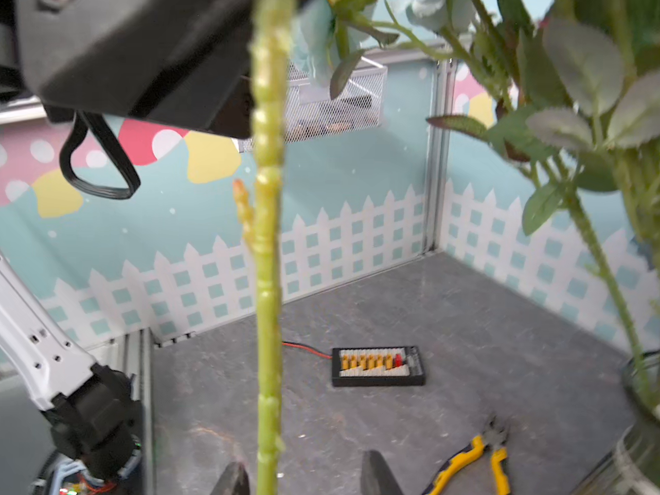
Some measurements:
Of the pliers and the black connector board, the camera is closer to the pliers.
The object referred to as the black connector board is roughly 6 inches long.
